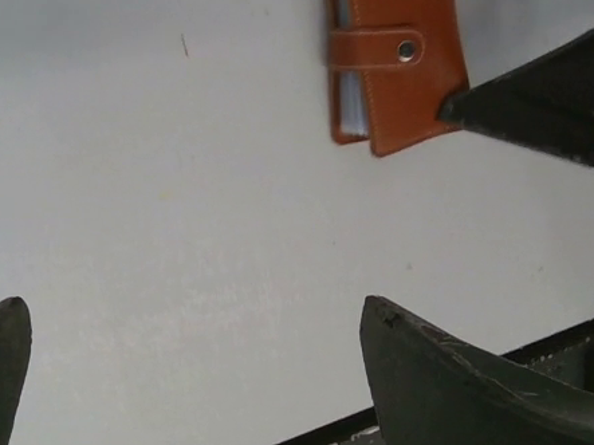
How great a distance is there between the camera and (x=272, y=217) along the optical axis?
323mm

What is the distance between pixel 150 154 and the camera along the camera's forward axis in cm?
28.1

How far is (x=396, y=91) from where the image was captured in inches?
12.58

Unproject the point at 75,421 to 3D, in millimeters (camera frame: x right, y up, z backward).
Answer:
(-115, -104, -283)

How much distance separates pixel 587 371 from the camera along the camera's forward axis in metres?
0.48

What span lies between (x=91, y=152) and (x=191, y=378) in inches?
5.36

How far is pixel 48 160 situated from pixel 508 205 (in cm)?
30.0

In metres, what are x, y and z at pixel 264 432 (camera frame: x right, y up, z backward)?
(-0.020, -0.127, -0.345)

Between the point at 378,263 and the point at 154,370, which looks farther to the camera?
the point at 378,263

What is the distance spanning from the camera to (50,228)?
0.26 m

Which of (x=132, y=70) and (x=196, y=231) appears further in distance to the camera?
(x=196, y=231)

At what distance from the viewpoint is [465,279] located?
0.41 m

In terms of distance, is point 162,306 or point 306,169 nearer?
point 162,306

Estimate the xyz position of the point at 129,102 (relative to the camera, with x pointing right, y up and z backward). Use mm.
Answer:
(-81, 58, -271)

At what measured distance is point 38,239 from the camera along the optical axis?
259mm

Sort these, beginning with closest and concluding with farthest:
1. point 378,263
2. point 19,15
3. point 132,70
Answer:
point 19,15, point 132,70, point 378,263

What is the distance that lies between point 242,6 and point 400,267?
0.18m

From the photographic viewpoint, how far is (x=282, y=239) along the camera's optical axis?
0.33 meters

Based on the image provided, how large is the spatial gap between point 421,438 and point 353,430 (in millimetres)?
283

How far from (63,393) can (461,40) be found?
305 millimetres

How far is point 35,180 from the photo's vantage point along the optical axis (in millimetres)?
254

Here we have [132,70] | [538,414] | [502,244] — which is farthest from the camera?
[502,244]

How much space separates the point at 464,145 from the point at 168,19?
204 millimetres
